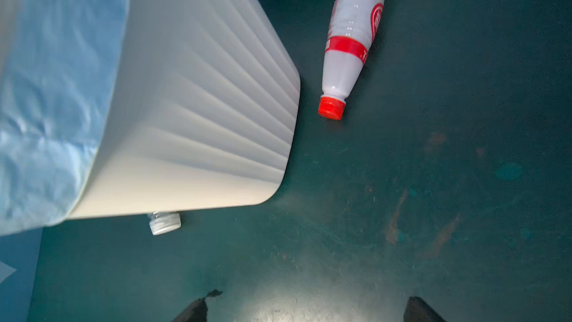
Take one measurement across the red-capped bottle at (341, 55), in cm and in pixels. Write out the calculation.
Real span: about 4.5 cm
Opposite edges: (325, 52), (365, 60)
Span in pixels = sqrt((365 - 325)^2 + (60 - 52)^2) = 41 px
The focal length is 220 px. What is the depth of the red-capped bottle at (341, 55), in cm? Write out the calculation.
Depth = focal length * real span / span in pixels = 220 * 4.5 / 41 = 24.1 cm
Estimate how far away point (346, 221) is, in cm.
26.4
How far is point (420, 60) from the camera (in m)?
0.251
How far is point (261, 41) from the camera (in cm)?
20.1
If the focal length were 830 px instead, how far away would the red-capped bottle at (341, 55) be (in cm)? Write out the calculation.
Depth = focal length * real span / span in pixels = 830 * 4.5 / 41 = 91.1 cm
